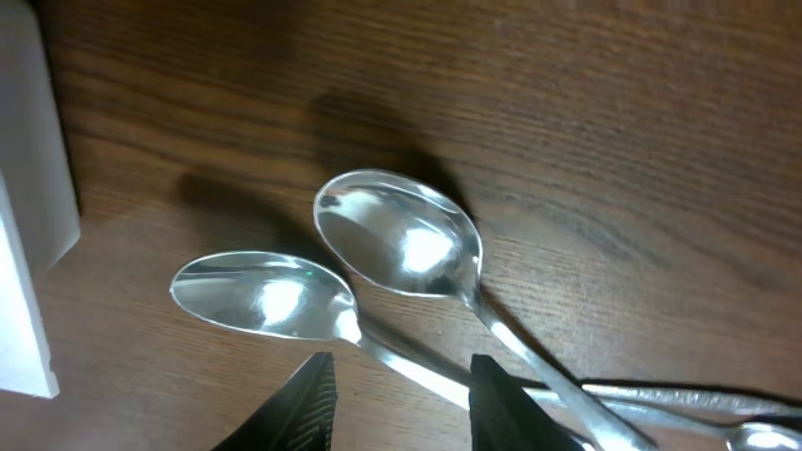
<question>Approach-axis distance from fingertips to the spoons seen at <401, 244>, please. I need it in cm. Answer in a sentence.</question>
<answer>Counting only the direction the gripper points, the spoons seen at <401, 244> are ahead of the jaw tips by 5.2 centimetres.</answer>
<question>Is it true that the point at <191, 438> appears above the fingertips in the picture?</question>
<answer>No.</answer>
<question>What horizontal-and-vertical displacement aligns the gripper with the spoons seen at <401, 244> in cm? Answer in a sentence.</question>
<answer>Before approaching the spoons seen at <401, 244>, the arm must first move 0.1 centimetres to the right and 0.7 centimetres up.</answer>
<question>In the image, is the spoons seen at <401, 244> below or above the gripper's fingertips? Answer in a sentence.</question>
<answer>In the image, the spoons seen at <401, 244> is above the gripper's fingertips.</answer>
